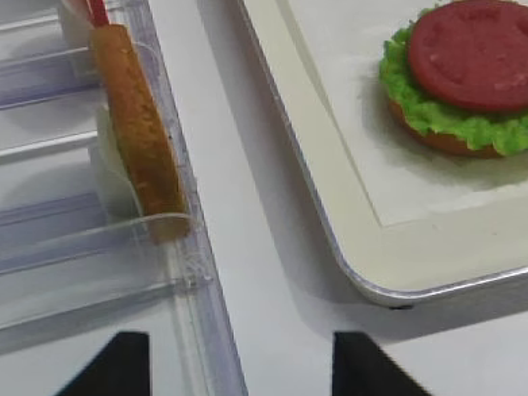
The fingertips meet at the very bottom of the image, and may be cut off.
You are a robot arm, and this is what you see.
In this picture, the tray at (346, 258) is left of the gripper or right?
Right
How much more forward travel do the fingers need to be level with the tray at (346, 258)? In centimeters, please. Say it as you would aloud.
Eighteen centimetres
